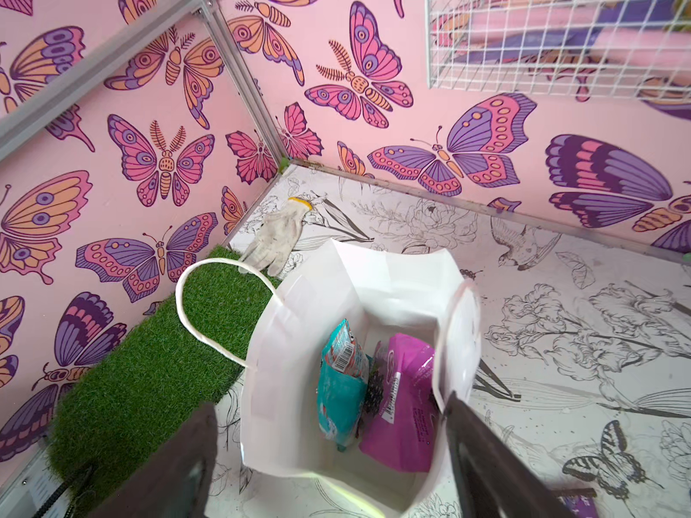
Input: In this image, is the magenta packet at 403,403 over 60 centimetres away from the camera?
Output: no
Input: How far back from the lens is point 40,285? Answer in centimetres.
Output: I'd estimate 48.0 centimetres.
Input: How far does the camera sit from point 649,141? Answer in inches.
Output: The camera is 15.5 inches from point 649,141.
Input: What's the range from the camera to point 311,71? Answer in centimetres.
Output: I'd estimate 57.4 centimetres.
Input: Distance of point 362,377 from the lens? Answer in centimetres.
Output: Point 362,377 sits about 38.9 centimetres away.
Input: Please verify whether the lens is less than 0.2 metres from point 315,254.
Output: no
